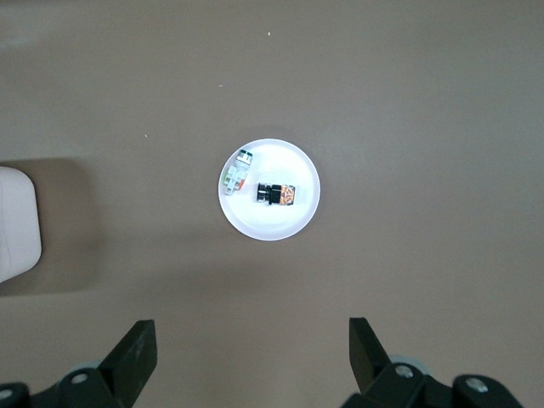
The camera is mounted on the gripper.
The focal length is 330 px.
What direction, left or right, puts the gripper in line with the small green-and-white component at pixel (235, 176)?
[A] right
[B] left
[B] left
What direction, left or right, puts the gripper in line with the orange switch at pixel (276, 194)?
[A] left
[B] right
[B] right
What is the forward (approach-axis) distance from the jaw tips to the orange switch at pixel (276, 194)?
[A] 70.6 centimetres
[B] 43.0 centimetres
[B] 43.0 centimetres
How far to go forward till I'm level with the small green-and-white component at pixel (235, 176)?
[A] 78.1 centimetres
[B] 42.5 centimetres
[B] 42.5 centimetres
